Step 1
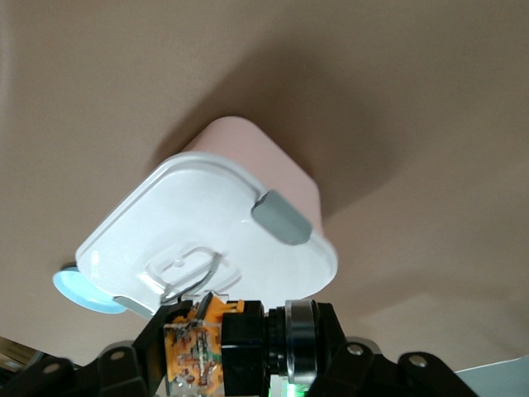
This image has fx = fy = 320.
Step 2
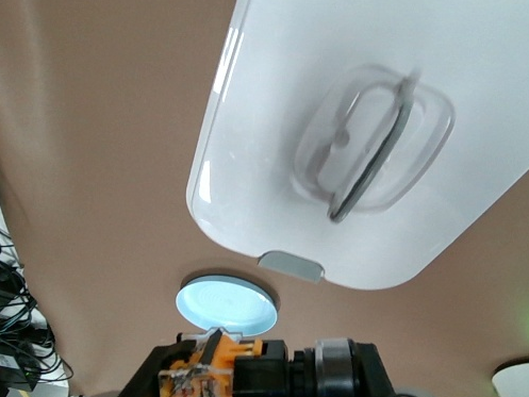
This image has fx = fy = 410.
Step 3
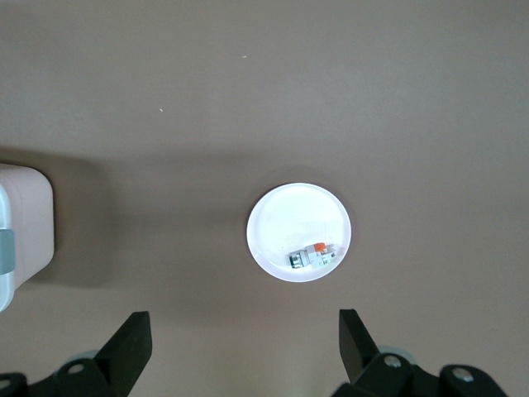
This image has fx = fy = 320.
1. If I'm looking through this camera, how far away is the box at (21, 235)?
Approx. 0.485 m.
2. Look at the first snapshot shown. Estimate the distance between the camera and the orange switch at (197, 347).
Approx. 0.129 m.
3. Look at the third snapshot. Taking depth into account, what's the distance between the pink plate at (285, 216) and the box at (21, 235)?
Approx. 0.421 m.
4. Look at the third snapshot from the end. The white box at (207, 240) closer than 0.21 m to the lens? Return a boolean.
False
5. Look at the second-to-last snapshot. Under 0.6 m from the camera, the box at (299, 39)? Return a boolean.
True
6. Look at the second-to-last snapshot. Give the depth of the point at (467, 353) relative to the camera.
Approx. 0.769 m.
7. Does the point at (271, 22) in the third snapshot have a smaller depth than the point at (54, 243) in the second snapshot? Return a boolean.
True
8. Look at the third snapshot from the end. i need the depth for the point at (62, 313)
Approx. 0.945 m.
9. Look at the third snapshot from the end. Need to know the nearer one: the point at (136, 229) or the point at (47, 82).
The point at (136, 229).
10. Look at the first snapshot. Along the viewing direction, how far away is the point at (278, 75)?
Approx. 0.377 m.
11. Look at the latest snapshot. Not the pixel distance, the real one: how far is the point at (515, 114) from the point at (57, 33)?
Approx. 0.779 m.
